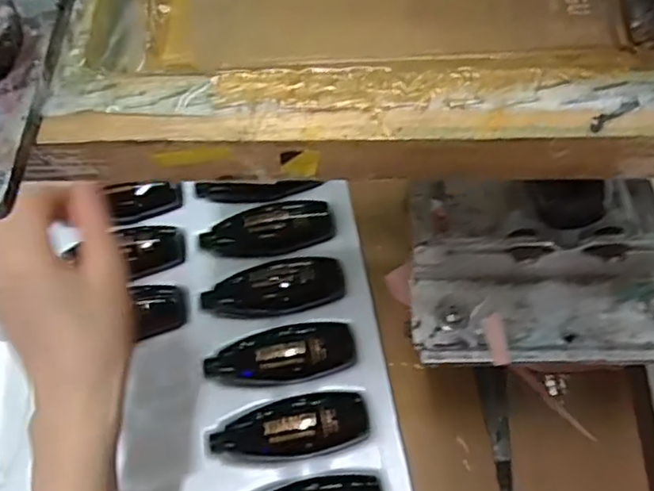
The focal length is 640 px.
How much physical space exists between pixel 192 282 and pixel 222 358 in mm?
63

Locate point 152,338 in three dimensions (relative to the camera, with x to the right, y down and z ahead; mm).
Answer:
(-126, 67, 460)

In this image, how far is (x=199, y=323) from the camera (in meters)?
0.47

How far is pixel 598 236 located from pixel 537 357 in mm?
63

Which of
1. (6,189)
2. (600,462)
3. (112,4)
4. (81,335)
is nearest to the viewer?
(6,189)

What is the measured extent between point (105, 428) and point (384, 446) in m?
0.19

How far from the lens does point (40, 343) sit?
302mm

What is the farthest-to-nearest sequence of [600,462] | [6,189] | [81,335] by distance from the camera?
[600,462], [81,335], [6,189]

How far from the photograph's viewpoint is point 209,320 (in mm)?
466

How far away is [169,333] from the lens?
46.1cm

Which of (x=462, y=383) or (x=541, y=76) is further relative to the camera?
(x=462, y=383)

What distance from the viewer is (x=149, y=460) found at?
43.1cm

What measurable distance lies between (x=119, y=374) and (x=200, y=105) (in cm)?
17.9

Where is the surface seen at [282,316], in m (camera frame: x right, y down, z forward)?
(-0.033, 0.052, 0.466)

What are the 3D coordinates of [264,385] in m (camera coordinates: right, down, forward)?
(-0.043, 0.096, 0.441)

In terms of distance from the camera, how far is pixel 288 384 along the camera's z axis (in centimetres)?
43.9

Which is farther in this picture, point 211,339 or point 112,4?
point 211,339

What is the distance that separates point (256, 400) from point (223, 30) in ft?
0.92

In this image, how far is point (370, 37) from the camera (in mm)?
221

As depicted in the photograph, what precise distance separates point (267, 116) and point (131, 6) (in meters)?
0.09

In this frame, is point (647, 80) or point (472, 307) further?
point (472, 307)

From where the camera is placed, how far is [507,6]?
0.23 m

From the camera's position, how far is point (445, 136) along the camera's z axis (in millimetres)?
173
